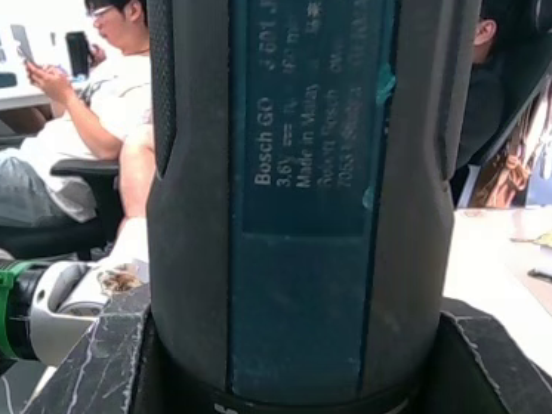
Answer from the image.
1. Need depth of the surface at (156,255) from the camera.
Around 2.7 in
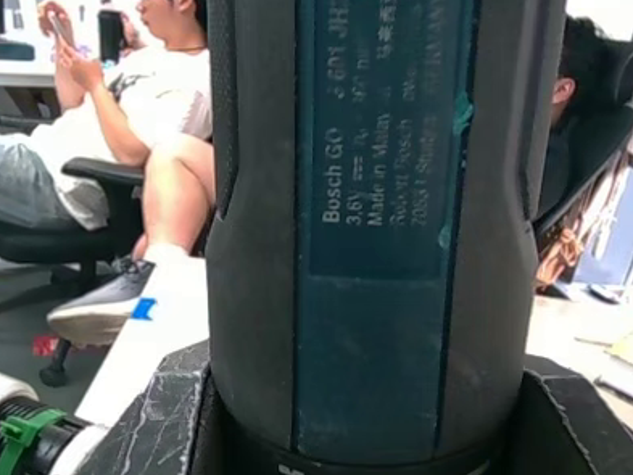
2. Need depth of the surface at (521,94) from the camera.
Around 2.4 in
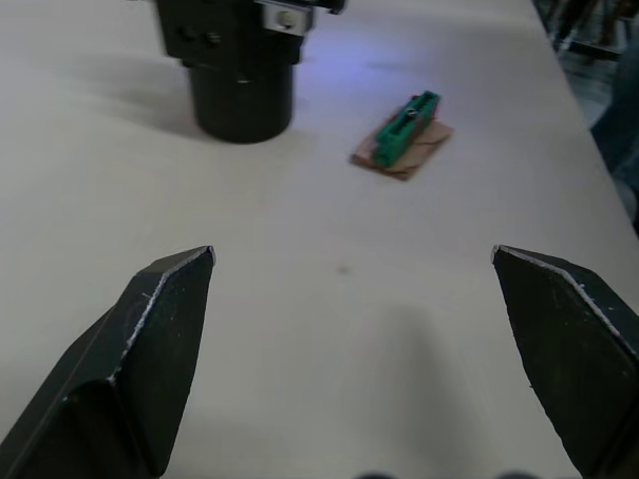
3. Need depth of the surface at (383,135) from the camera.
Around 6.9 in
